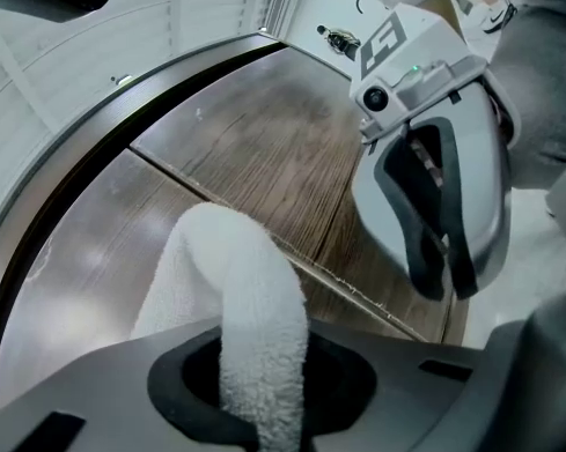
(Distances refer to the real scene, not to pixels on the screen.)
The Euclidean distance from the spot at (233,160) to the spot at (346,290) measures 162 millimeters.
The straight-line distance between the spot at (240,185) and the spot at (314,190) is 75 millimeters.
The estimated depth of the spot at (314,190) from the camera is 178 millimeters.
